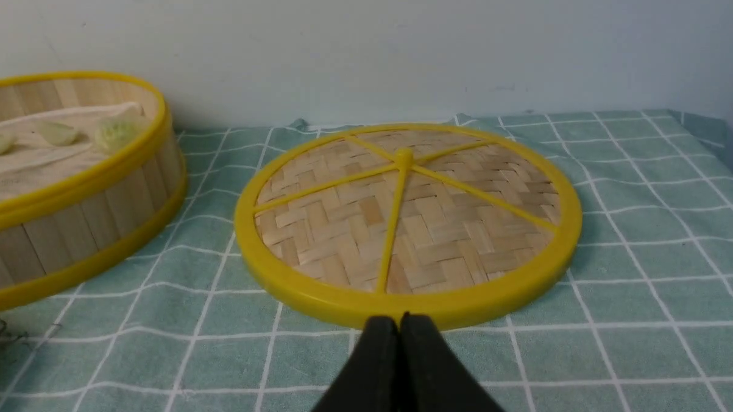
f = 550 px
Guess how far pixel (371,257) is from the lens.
35.0 cm
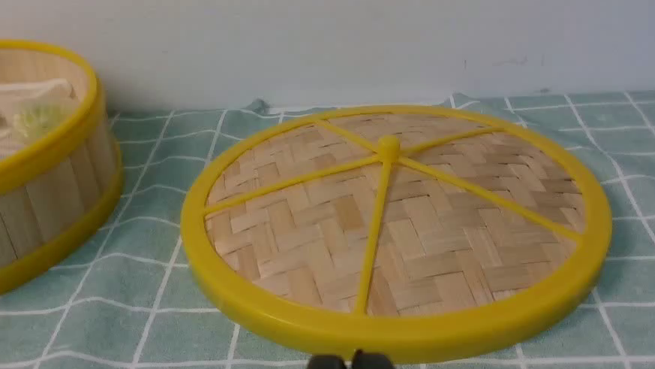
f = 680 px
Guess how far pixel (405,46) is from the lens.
54.5 cm
